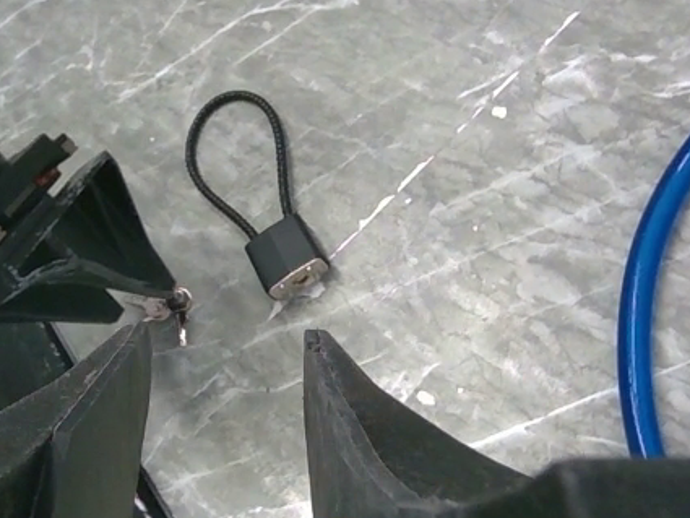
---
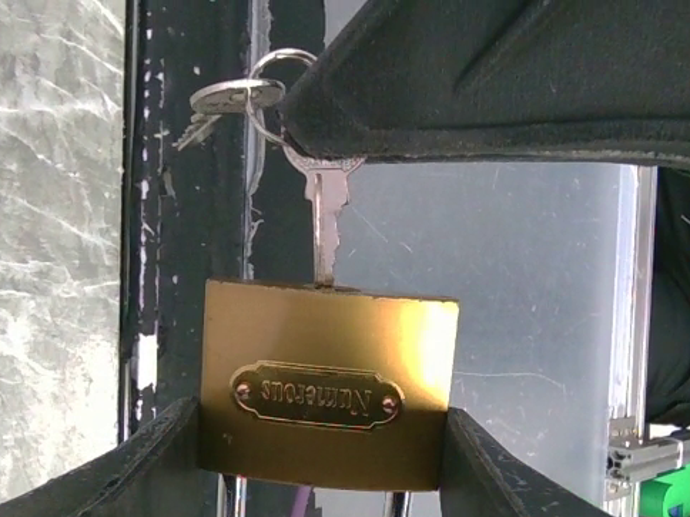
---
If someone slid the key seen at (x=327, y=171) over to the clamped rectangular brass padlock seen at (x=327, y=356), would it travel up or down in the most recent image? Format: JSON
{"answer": "down"}

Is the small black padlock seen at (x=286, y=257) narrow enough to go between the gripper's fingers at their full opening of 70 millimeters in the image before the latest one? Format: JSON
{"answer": true}

